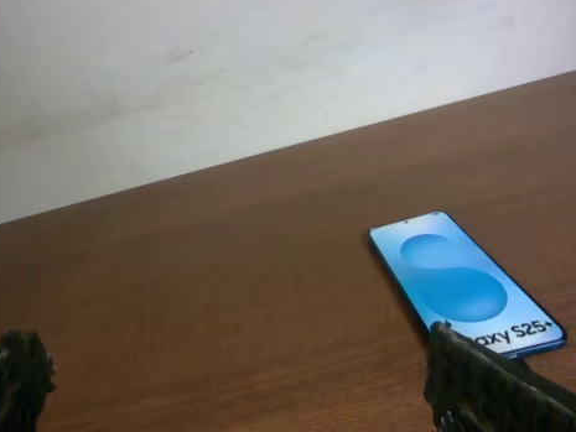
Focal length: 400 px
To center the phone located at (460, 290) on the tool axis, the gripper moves 16.2 centimetres to the right and 11.0 centimetres down.
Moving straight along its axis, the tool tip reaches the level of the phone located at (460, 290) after 16.8 centimetres.
